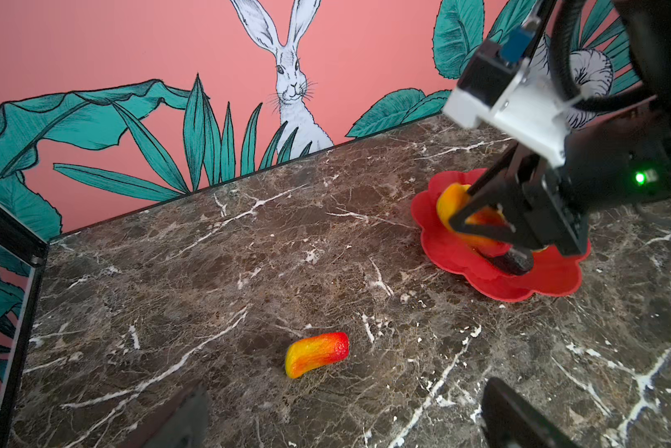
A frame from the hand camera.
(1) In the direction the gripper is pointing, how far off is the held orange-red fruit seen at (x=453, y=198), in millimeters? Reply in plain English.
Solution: The fingertips would draw even with the held orange-red fruit seen at (x=453, y=198) after a forward move of 228 mm.
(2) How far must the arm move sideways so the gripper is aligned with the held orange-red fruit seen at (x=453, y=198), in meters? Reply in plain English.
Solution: The TCP must translate sideways to align with the held orange-red fruit seen at (x=453, y=198), by 0.122 m to the right.
